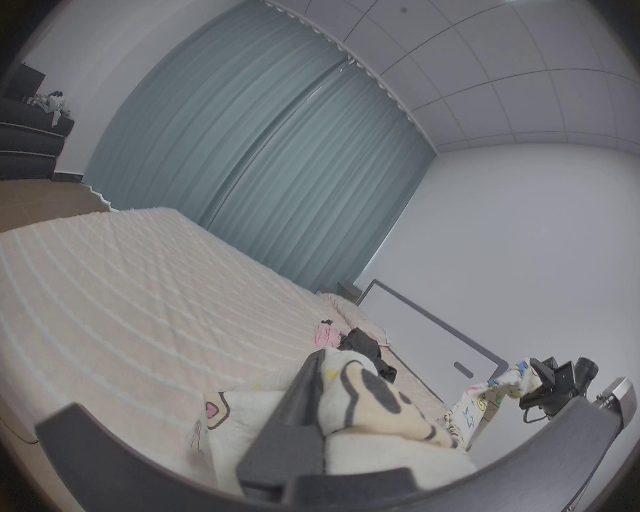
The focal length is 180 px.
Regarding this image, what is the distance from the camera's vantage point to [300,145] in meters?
1.595

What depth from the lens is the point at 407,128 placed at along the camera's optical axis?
192.4 cm

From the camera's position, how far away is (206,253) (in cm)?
90.1

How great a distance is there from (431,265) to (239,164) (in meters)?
1.950

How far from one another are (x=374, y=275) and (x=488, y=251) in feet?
3.879

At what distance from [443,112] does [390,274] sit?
2.029m

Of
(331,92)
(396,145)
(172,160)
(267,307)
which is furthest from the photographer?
(396,145)

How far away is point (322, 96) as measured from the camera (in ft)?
4.974

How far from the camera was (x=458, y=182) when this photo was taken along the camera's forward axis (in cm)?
163.9

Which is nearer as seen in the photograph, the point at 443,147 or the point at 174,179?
the point at 174,179

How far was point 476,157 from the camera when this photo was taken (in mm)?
1533

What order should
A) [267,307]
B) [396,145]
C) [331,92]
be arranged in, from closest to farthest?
[267,307], [331,92], [396,145]

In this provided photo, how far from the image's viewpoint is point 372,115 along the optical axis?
1.739m

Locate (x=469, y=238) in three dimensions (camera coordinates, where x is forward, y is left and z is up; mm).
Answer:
(1263, -1274, 158)

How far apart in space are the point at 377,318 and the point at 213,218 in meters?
1.775

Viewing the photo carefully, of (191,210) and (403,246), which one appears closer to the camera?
(191,210)

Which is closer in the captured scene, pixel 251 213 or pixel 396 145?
pixel 251 213

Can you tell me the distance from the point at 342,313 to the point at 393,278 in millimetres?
699

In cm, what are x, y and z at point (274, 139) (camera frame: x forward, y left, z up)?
(150.2, 42.5, 108.6)

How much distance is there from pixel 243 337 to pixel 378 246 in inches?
76.80

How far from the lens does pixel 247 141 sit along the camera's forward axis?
142.7 cm

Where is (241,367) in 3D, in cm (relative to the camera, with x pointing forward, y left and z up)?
(39.9, 20.4, -28.5)

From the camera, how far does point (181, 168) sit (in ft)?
4.215
